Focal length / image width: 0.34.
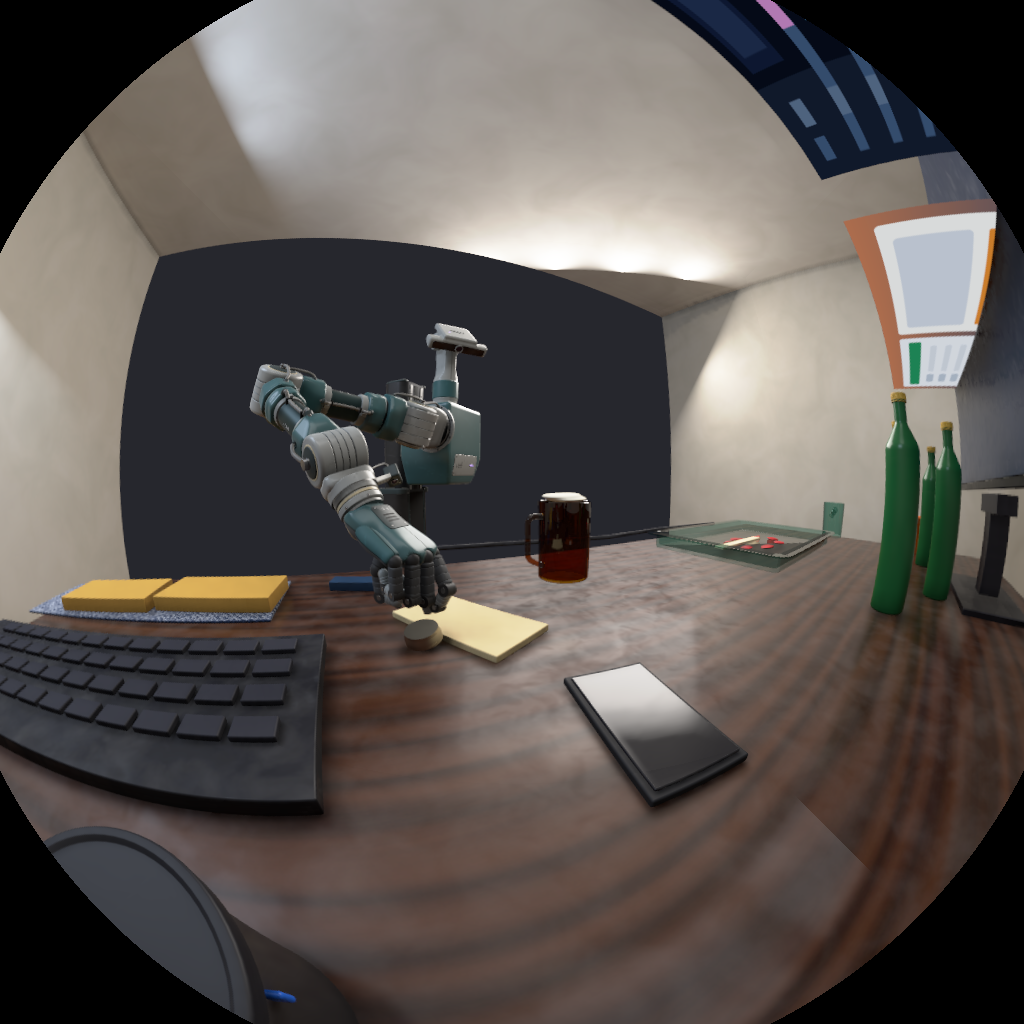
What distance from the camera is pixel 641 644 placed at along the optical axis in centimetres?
38.7

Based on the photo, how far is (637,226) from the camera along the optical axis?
1477 mm

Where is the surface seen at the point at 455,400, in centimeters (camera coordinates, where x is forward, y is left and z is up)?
(93.1, 15.9, 31.4)

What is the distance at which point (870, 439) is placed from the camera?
125.0 centimetres

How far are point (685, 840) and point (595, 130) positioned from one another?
77.56 inches

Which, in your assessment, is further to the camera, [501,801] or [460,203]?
[460,203]

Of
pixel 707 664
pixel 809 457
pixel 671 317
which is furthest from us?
pixel 671 317

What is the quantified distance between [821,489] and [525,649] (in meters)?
2.363

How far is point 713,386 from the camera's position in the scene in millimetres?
2334

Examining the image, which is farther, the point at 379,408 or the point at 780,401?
the point at 780,401

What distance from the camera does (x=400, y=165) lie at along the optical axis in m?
0.994

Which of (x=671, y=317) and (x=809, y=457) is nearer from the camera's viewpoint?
(x=809, y=457)

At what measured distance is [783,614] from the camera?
41.0 cm

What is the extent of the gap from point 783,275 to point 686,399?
4.566 feet

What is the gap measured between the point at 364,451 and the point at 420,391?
667 mm

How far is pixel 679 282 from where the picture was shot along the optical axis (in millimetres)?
2034

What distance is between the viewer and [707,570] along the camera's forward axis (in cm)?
69.3

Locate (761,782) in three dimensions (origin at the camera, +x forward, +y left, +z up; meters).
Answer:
(0.142, -0.174, -0.189)

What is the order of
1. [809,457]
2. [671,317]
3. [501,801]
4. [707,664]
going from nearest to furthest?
[501,801]
[707,664]
[809,457]
[671,317]

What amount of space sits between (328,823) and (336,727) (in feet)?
0.339

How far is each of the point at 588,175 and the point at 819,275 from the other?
5.682 ft

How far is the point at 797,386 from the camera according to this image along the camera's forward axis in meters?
1.681

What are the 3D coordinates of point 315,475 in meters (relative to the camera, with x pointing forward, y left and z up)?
(0.368, 0.236, 0.044)
